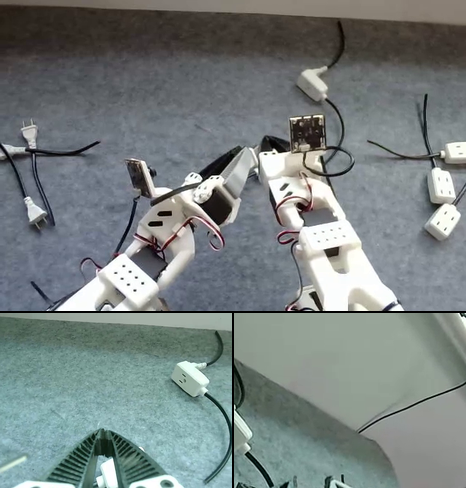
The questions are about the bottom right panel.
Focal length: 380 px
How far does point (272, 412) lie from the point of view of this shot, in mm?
404 mm
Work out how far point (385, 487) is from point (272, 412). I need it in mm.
213 mm
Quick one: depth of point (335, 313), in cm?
51.2 cm
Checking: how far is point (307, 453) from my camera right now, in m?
0.408 m
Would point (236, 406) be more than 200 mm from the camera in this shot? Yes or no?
yes
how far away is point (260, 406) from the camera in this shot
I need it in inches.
15.5 in
